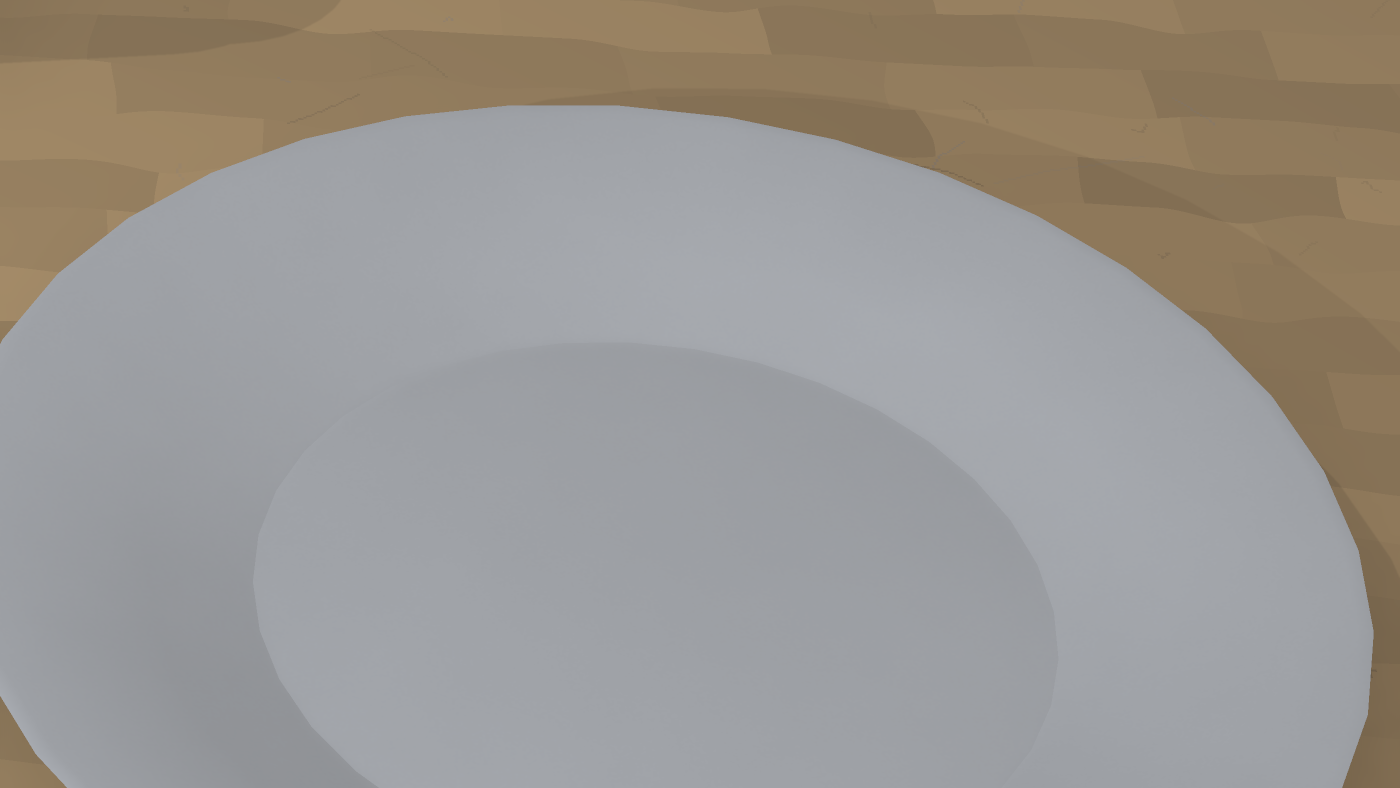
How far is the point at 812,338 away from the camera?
2.716ft

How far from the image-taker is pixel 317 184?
2.707 feet

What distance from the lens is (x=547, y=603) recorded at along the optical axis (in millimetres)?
762

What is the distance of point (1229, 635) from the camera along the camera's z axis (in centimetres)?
76.5

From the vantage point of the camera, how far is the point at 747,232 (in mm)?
841

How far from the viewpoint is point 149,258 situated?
2.622 feet

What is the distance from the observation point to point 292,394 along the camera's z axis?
2.604 feet

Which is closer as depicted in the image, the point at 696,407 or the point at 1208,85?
the point at 696,407

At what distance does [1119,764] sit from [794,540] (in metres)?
0.080

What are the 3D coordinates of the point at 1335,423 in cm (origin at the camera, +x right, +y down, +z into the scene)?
(12.6, 0.6, 84.0)

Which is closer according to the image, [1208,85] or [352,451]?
[352,451]

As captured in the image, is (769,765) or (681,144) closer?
(769,765)

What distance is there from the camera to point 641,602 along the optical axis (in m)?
0.766

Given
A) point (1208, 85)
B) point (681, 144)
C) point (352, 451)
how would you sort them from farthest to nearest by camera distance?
point (1208, 85), point (681, 144), point (352, 451)

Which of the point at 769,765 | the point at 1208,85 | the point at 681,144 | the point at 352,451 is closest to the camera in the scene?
the point at 769,765

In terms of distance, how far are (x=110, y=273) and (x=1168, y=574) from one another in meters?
0.205

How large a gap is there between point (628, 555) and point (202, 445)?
0.265 feet

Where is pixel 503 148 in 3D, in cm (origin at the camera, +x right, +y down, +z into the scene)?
(-3.9, -4.9, 84.2)

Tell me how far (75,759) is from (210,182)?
0.525 ft

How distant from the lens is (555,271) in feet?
2.723

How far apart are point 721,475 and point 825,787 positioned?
0.083m

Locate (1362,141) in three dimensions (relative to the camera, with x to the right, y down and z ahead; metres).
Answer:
(0.144, -0.055, 0.918)

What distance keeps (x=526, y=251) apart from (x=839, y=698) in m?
0.128
